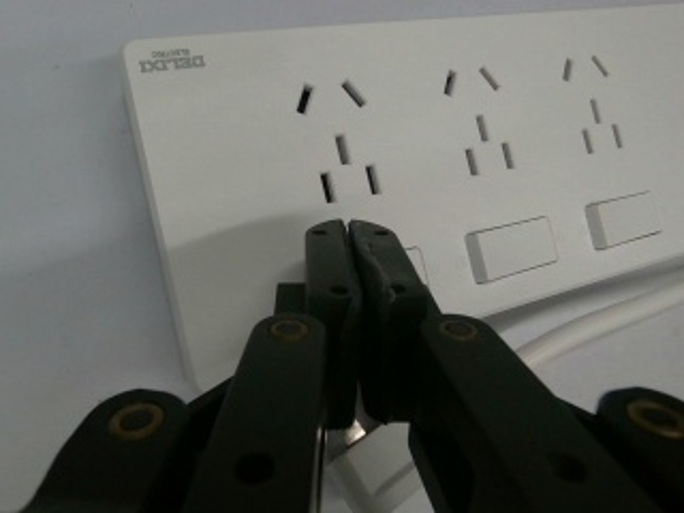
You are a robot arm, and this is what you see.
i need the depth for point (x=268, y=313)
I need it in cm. Roughly 11.0 centimetres.
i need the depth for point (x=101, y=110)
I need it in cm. Roughly 12.4 centimetres.
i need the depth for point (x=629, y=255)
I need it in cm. Roughly 15.2 centimetres.
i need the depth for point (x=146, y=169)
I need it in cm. Roughly 10.4 centimetres.
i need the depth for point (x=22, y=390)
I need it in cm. Roughly 11.1 centimetres.
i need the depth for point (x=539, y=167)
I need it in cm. Roughly 14.3 centimetres.
